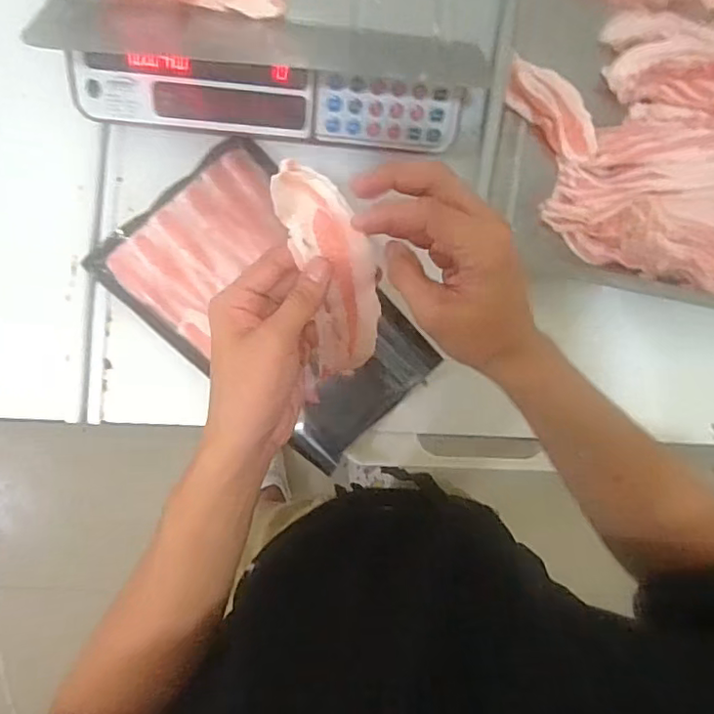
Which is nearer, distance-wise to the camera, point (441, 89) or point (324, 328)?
point (324, 328)

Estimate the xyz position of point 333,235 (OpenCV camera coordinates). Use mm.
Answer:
(-15, -77, 373)

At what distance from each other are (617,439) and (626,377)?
0.233m

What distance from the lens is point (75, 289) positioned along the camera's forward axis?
0.546 m

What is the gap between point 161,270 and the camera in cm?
53.8

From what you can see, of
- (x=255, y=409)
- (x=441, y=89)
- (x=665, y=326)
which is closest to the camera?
(x=255, y=409)

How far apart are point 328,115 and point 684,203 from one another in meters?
0.369

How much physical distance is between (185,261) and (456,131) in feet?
0.924

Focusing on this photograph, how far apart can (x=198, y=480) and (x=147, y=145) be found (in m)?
0.357

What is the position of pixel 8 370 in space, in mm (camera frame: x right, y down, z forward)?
(-323, 13, 544)

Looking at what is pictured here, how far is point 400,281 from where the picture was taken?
1.195 feet

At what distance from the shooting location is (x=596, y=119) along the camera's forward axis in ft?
2.035

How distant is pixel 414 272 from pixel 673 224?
1.208 feet

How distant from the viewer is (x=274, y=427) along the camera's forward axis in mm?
377

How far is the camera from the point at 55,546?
1523mm

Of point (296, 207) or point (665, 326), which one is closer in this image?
point (296, 207)

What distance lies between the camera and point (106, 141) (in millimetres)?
562

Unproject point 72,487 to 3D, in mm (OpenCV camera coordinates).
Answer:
(-749, 346, 1540)

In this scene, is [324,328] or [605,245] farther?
[605,245]

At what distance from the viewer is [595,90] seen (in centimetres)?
61.7

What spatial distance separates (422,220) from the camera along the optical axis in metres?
0.338

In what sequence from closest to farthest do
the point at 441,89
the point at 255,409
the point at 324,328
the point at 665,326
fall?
the point at 255,409, the point at 324,328, the point at 441,89, the point at 665,326

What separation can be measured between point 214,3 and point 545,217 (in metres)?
0.360
